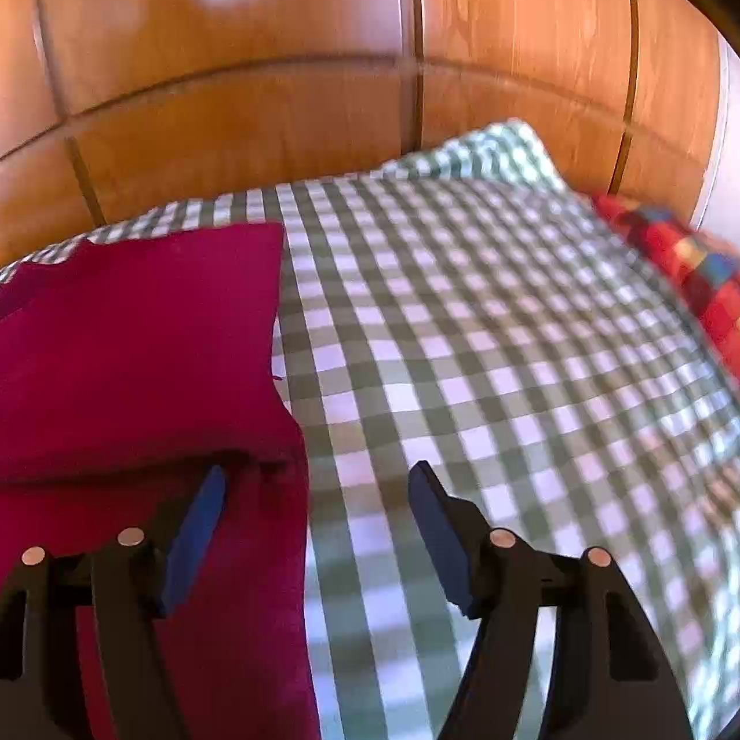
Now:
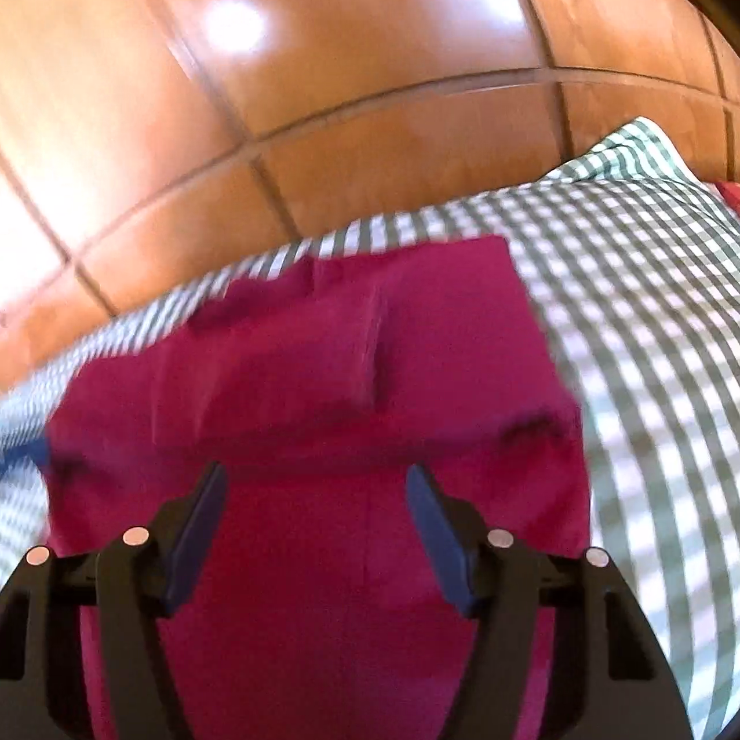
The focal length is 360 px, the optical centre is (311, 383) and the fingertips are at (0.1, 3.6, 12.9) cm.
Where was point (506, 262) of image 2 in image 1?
[274, 253]
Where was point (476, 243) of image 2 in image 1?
[244, 228]
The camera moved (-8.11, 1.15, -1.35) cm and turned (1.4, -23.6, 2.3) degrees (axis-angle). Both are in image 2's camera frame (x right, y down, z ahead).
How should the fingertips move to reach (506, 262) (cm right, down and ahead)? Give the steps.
Match in image 1: (274, 253)
Lens distortion: too large to triangulate
Estimated depth ≈ 21.0 cm
Right of the camera ≈ 13.4 cm
Down from the camera ≈ -8.3 cm
From the fingertips = (right, down, depth) − fingertips = (13.4, -8.3, 21.0) − (0.1, 3.6, 12.9) = (13.3, -11.9, 8.1) cm
Between the fingers? no
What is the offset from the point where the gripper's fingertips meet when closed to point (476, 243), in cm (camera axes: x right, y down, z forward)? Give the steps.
Match in image 1: (244, 228)
Lens distortion: too large to triangulate
Estimated depth ≈ 23.2 cm
Right of the camera ≈ 12.2 cm
Down from the camera ≈ -10.4 cm
From the fingertips = (right, down, depth) − fingertips = (12.2, -10.4, 23.2) − (0.1, 3.6, 12.9) = (12.1, -14.0, 10.3) cm
Between the fingers? no
